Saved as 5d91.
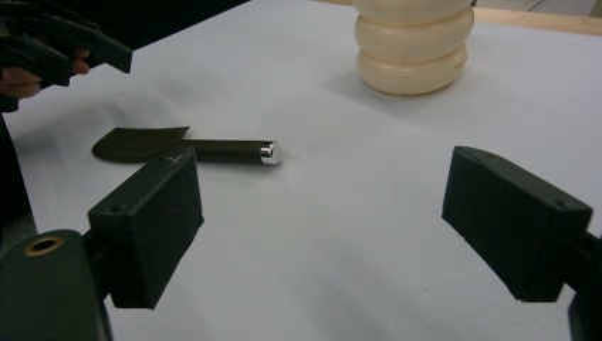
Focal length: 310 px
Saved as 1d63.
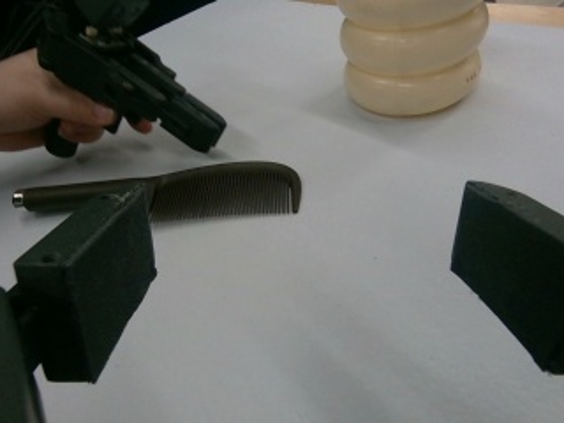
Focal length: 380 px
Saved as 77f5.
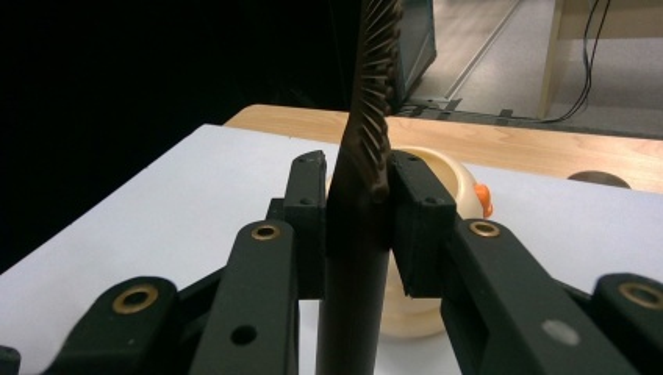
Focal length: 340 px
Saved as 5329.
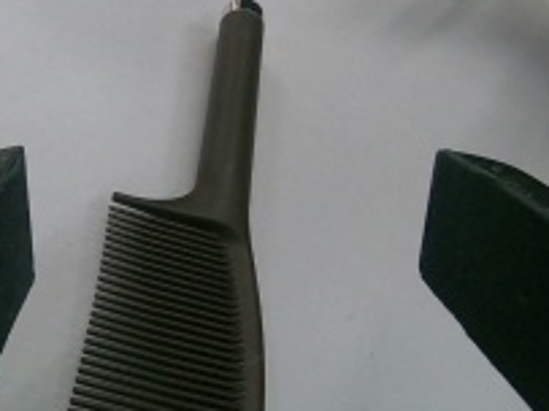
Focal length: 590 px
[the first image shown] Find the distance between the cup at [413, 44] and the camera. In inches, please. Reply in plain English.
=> In camera coordinates, the cup at [413, 44] has a depth of 9.9 inches.
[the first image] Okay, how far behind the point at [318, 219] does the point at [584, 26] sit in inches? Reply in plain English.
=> Compared with the point at [318, 219], the point at [584, 26] is farther from the lens by 6.5 inches.
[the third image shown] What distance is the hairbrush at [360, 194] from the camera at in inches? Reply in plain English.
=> As far as I can tell, the hairbrush at [360, 194] is 3.5 inches from the camera.
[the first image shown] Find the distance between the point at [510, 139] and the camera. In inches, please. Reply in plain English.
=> The point at [510, 139] is at a depth of 8.8 inches.
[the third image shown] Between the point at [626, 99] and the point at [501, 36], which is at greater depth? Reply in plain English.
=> From the camera's viewpoint, the farther of the point at [626, 99] and the point at [501, 36] is the point at [501, 36].
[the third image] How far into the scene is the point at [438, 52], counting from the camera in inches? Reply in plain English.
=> The estimated depth of the point at [438, 52] from the camera is 84.9 inches.
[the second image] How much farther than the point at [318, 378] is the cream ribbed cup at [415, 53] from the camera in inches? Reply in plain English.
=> The depth of the cream ribbed cup at [415, 53] minus the depth of the point at [318, 378] comes out to 3.6 inches.
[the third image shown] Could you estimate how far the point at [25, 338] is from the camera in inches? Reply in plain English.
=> Looking through the camera, the point at [25, 338] is about 12.6 inches away.
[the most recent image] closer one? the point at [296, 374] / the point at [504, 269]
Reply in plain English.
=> Looking at the point at [296, 374] and the point at [504, 269], the camera sits closer to the point at [504, 269].
